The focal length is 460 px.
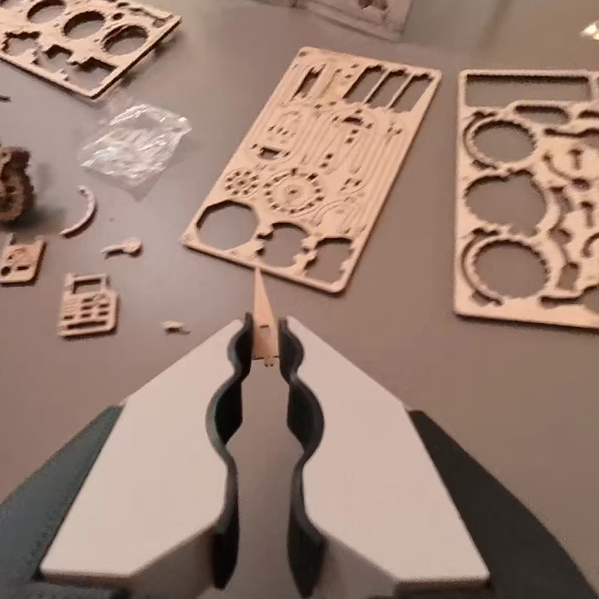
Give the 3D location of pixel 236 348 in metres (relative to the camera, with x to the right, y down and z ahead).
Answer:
(-0.017, 0.013, 0.115)

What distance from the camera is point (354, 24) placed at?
1.089 feet

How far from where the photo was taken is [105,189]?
270 millimetres

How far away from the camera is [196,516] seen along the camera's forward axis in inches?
2.62

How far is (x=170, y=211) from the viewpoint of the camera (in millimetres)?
259

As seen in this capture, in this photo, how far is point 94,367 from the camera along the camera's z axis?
20.9 cm

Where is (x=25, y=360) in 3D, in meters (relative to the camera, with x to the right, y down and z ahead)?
(-0.136, 0.031, 0.213)

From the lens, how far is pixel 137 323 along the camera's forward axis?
0.221 m

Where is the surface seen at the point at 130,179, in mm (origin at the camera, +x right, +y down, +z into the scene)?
(-100, -67, 270)

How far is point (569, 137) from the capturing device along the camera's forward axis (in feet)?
0.877

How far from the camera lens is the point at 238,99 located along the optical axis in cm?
30.4

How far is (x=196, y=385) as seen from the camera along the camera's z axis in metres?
0.098
